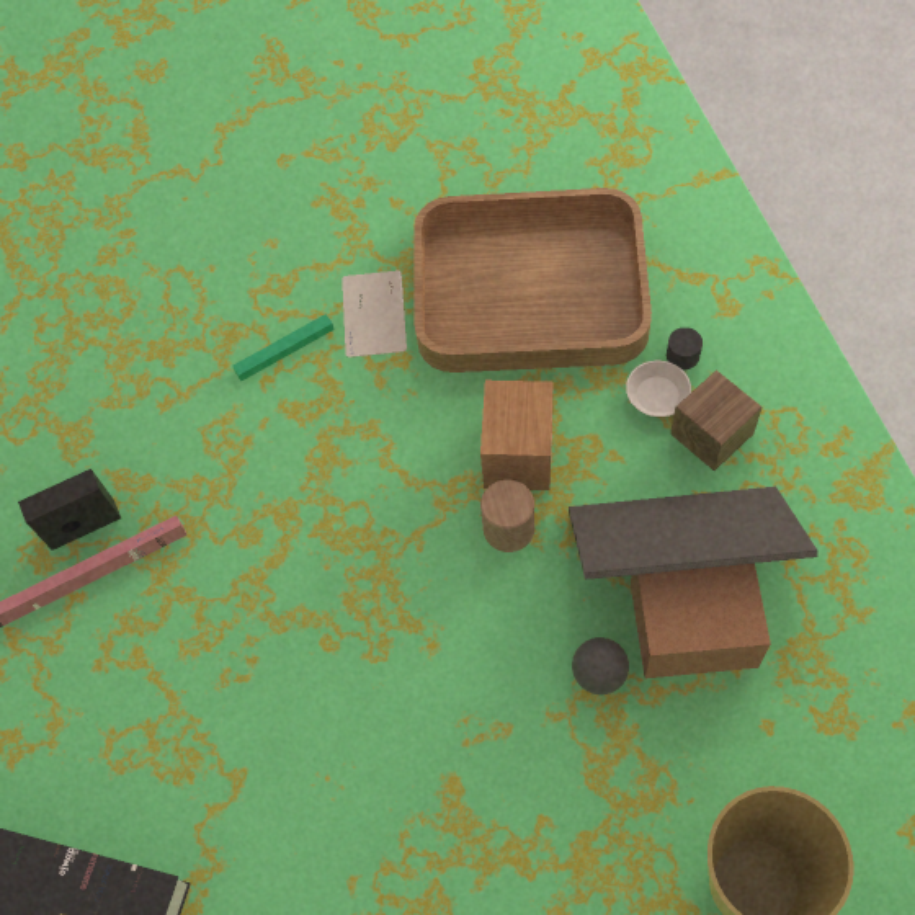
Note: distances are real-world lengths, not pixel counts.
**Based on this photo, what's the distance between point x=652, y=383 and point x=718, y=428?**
about 9.4 centimetres

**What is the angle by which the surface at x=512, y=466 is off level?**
about 90°

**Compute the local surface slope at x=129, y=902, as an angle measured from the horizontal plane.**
about 0°

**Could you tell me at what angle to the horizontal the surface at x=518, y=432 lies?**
about 0°

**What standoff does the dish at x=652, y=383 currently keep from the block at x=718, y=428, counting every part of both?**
about 0.5 centimetres

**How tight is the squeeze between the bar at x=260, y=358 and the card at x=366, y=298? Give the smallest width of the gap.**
about 0.9 centimetres

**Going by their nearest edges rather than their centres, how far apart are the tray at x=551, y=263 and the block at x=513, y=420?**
about 4.6 centimetres

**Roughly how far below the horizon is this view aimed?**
about 63°

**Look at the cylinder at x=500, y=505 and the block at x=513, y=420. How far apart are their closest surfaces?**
about 1.5 centimetres

